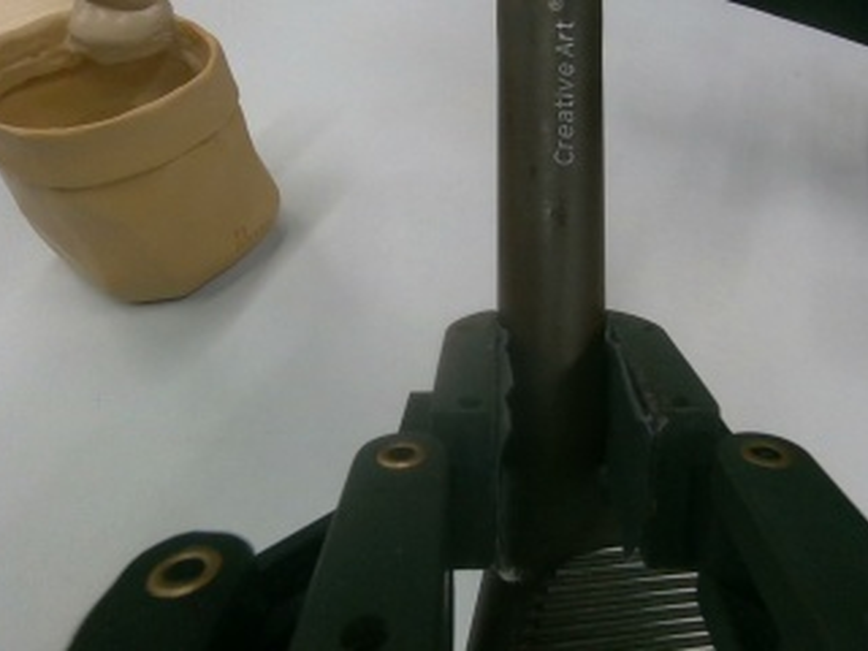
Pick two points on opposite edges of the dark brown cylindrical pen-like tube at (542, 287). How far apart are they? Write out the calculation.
Physical size ≈ 1.5 cm
Opposite edges: (500, 287), (603, 287)
Size in the image = 603 - 500 = 103 px
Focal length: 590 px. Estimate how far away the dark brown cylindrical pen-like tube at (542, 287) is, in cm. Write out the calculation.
Depth = focal length * physical size / size in the image = 590 * 1.5 / 103 = 8.6 cm
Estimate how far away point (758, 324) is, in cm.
25.8
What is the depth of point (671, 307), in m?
0.256
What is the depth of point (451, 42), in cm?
36.9
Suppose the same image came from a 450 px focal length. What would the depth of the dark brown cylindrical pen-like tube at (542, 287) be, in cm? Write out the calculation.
Depth = focal length * physical size / size in the image = 450 * 1.5 / 103 = 6.6 cm
